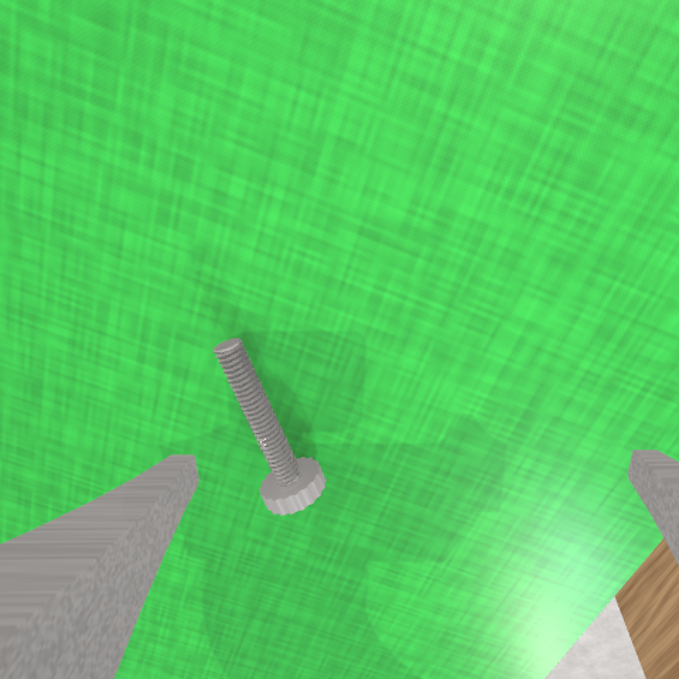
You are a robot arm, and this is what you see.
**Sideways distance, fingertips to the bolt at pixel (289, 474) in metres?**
left 0.051

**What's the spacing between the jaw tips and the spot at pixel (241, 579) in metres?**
0.223

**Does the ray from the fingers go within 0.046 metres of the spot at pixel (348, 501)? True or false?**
False

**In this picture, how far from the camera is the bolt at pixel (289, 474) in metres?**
0.216

